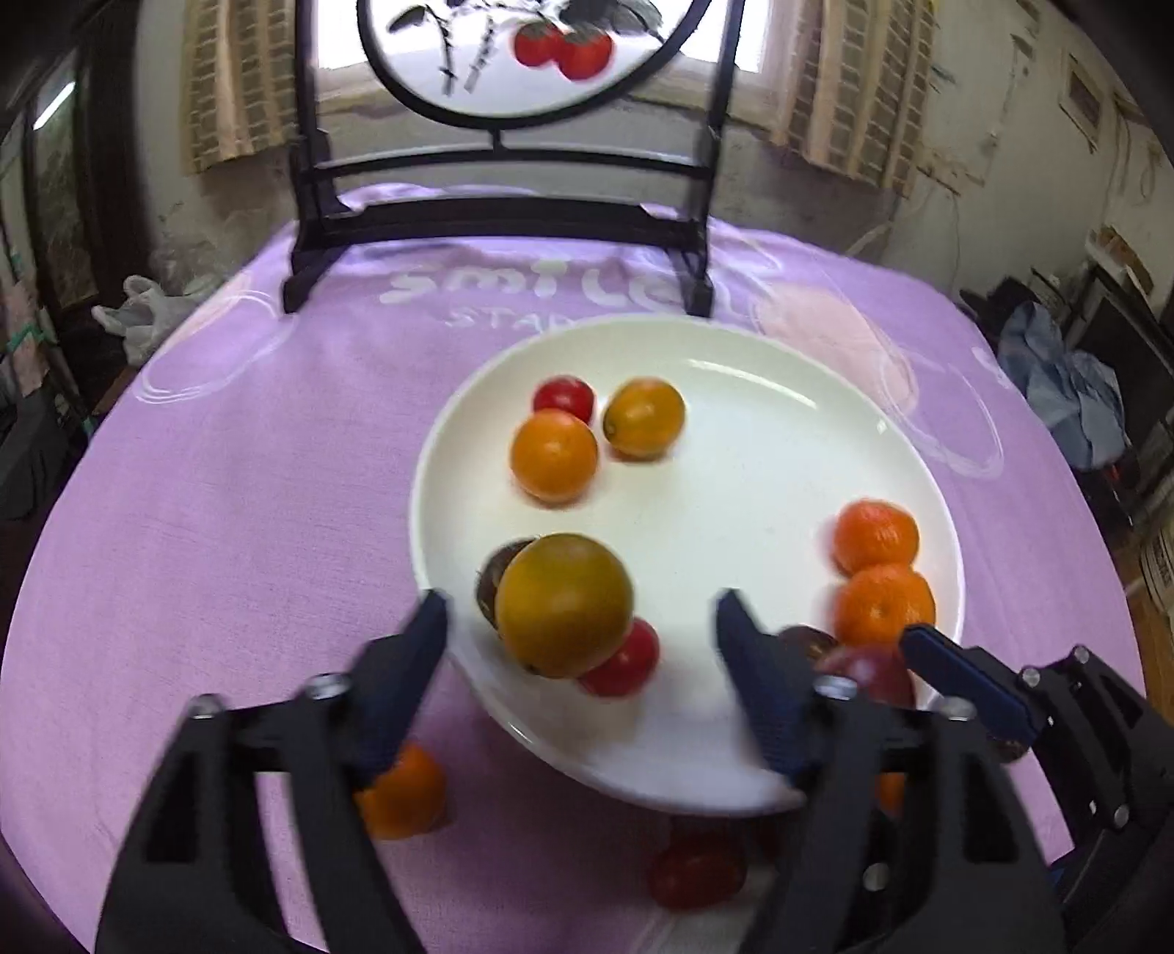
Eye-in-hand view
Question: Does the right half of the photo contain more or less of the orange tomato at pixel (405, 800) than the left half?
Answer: Less.

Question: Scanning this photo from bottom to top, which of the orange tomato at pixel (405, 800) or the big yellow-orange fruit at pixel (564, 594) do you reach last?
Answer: The big yellow-orange fruit.

